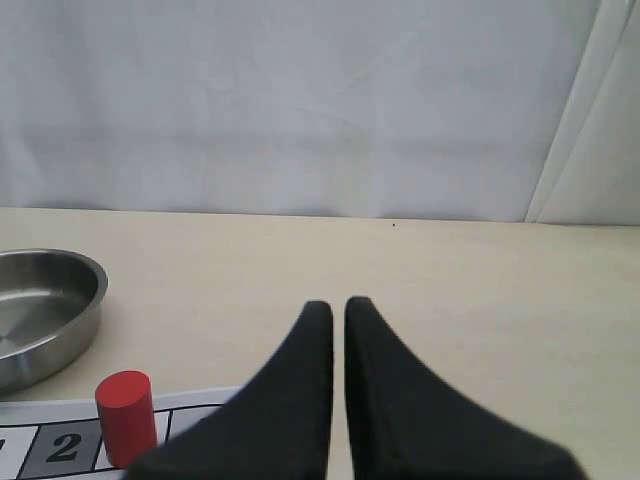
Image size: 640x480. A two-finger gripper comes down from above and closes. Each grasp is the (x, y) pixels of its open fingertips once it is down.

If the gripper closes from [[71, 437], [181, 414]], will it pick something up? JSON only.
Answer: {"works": true}

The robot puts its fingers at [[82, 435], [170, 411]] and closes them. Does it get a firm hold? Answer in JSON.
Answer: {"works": true}

